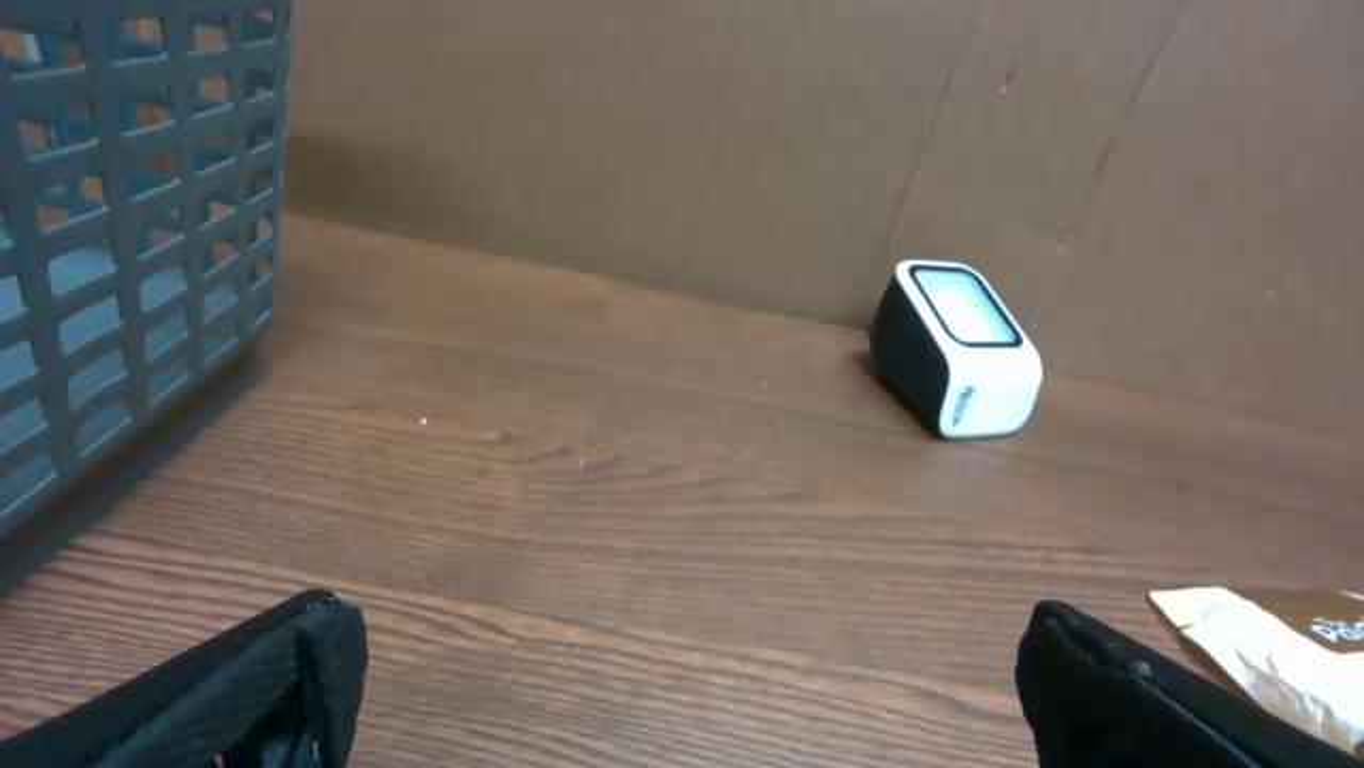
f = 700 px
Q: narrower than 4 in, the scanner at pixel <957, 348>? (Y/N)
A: N
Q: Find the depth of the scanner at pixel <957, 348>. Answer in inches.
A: about 18.8 in
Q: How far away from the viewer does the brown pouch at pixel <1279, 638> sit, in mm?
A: about 338 mm
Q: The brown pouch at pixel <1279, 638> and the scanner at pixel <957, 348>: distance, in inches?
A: about 9.1 in
